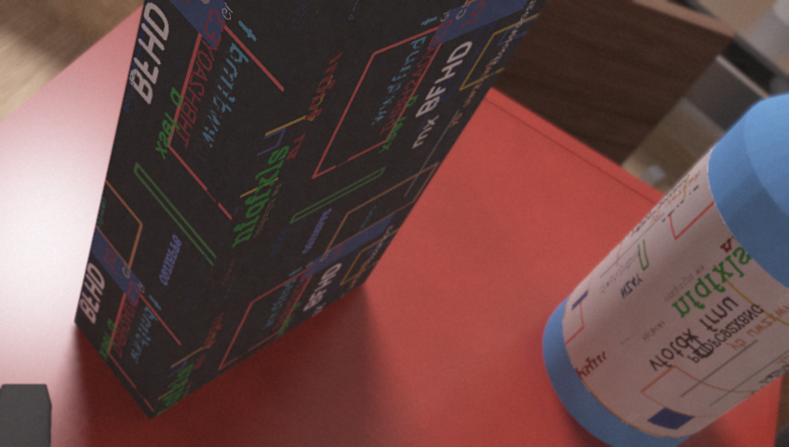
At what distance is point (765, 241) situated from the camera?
0.247 meters

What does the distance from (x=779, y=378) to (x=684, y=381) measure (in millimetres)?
111

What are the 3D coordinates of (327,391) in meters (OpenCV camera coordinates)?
(-0.022, 0.054, 0.292)

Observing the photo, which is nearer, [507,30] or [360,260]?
[507,30]

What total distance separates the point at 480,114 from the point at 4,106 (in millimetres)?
220

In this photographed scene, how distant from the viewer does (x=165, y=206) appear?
0.208 meters

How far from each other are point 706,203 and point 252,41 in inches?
6.12

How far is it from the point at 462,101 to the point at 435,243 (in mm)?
114

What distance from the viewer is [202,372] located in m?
0.264

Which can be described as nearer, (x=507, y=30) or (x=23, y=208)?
(x=507, y=30)

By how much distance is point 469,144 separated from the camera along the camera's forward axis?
389mm

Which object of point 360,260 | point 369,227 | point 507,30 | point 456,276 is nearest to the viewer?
point 507,30

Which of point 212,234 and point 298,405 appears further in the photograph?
point 298,405

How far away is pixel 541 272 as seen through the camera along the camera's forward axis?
1.181 ft

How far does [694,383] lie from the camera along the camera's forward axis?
11.28 inches

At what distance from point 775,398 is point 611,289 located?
11.7 centimetres

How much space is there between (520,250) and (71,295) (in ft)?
0.563

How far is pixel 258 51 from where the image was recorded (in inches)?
6.41

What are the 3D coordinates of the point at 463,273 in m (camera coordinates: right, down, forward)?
(0.026, 0.019, 0.344)

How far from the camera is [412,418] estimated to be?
0.979ft

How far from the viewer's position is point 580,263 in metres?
0.371

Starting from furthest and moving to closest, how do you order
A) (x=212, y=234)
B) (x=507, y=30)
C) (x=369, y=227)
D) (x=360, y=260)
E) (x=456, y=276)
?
(x=456, y=276)
(x=360, y=260)
(x=369, y=227)
(x=507, y=30)
(x=212, y=234)

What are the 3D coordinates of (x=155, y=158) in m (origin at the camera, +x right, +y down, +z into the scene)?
(-0.053, -0.014, 0.202)
